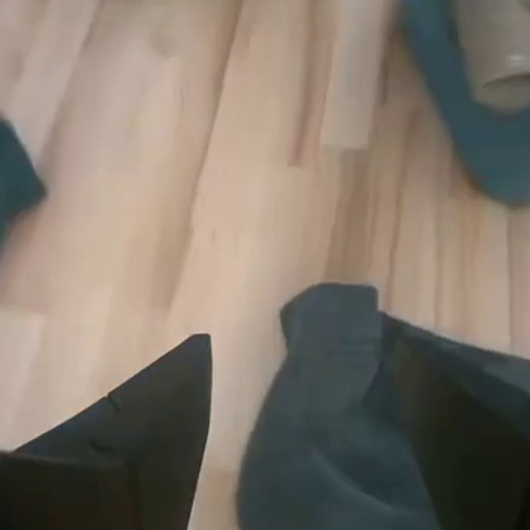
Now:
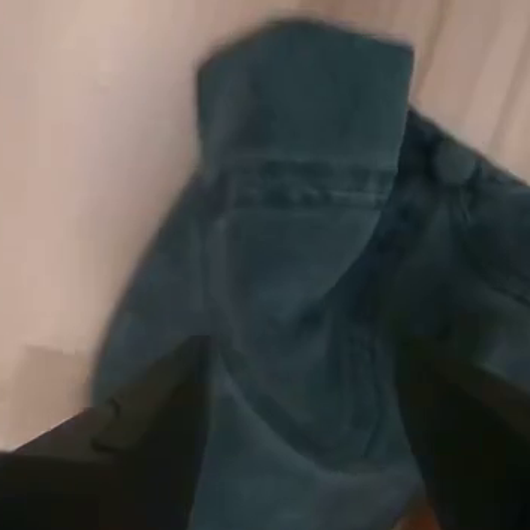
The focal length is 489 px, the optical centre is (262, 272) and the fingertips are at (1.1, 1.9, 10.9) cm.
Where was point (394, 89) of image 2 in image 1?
[371, 304]
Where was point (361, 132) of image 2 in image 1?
[359, 322]
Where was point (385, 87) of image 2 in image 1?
[366, 304]
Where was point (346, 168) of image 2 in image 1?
[356, 337]
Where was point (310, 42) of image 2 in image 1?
[331, 291]
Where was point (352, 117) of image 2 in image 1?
[354, 317]
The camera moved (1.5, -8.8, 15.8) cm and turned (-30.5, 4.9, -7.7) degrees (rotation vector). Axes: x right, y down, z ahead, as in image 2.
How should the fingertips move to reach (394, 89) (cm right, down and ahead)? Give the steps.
Same point in image 1: (371, 304)
Lens distortion: too large to triangulate
Estimated depth ~ 14.4 cm
Right of the camera = (x - centre x) * depth / focal length = (394 - 262) * 14.4 / 489 = 3.9 cm
Down from the camera = (y - centre y) * depth / focal length = (89 - 272) * 14.4 / 489 = -5.4 cm
From the fingertips = (right, down, depth) - fingertips = (3.9, -5.4, 14.4) - (1.1, 1.9, 10.9) = (2.8, -7.3, 3.5) cm
Would the fingertips close on that exact spot? no
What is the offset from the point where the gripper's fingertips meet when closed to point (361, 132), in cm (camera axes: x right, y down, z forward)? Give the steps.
Same point in image 1: (359, 322)
Lens distortion: small
With the camera's turn undone = (359, 322) rotated by (30.5, -4.9, 7.7) degrees = (332, 61)
Shift in y = 61 - 132 = -71 px
Pixels from centre = 61 - 272 = -211 px
Depth = (focal length * move down - pixels from centre * move ahead) / shift = (489 * (-8.8) - (-211) * 15.8) / (-71) = (-4303.2 - (-3333.8)) / (-71) = -969.4 / (-71) = 13.7 cm
Right of the camera = (x - centre x) * depth / focal length = (361 - 262) * 13.7 / 489 = 2.8 cm
Down from the camera = (y - centre y) * depth / focal length = (132 - 272) * 13.7 / 489 = -3.9 cm
From the fingertips = (right, down, depth) - fingertips = (2.8, -3.9, 13.7) - (1.1, 1.9, 10.9) = (1.7, -5.8, 2.8) cm
Would the fingertips close on that exact spot? no
